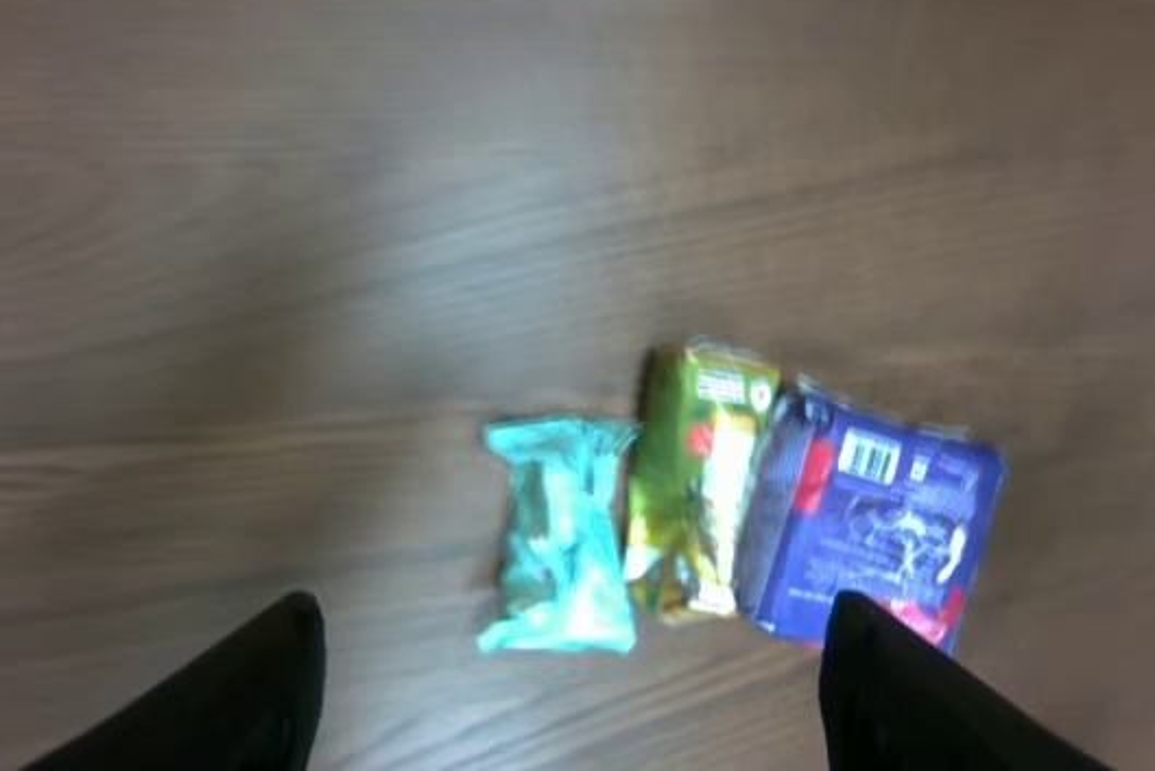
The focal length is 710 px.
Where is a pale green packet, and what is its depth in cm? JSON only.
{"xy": [562, 451], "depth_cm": 34.8}
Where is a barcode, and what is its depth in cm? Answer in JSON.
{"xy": [867, 451], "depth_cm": 35.5}
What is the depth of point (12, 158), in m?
0.300
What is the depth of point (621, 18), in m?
0.357
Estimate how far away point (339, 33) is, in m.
0.326
